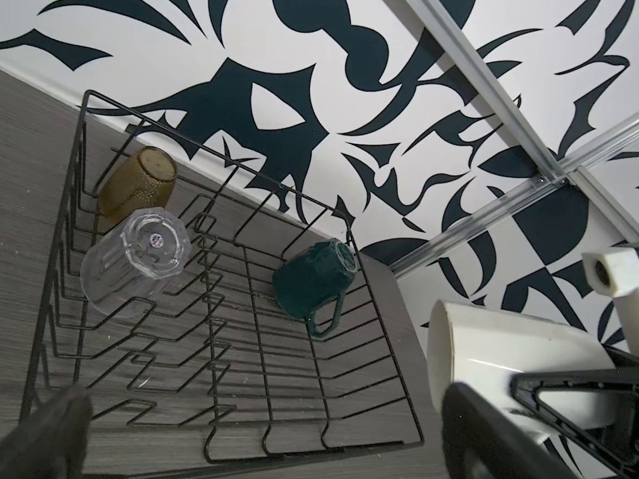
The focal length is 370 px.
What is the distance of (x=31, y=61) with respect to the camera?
1.397ft

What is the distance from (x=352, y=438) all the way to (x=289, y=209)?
16.12 inches

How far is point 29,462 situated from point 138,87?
1.797ft

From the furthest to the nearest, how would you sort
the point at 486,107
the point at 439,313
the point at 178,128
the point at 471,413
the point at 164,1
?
1. the point at 486,107
2. the point at 178,128
3. the point at 164,1
4. the point at 439,313
5. the point at 471,413

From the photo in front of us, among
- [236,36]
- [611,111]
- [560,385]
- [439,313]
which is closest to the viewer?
[560,385]

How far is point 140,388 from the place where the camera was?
14.33 inches

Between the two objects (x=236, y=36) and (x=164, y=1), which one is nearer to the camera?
(x=164, y=1)

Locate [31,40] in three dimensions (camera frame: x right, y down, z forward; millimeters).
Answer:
(-382, -246, 408)

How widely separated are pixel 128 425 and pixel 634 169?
97.9cm

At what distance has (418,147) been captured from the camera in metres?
0.755

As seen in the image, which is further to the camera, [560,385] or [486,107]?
[486,107]

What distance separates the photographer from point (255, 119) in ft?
1.971

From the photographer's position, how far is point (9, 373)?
283 millimetres

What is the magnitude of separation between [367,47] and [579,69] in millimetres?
397

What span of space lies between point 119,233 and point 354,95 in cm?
45.6

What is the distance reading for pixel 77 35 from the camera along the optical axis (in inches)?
16.56

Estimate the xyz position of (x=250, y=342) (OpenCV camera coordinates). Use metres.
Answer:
(-0.098, 0.130, 0.509)

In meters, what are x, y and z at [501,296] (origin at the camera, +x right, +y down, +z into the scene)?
(0.397, 0.113, 0.917)

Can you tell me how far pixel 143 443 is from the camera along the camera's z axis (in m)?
0.346

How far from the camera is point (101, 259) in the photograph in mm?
312

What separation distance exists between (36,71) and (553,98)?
2.874 ft

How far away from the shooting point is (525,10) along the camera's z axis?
22.65 inches

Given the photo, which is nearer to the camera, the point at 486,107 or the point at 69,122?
the point at 69,122
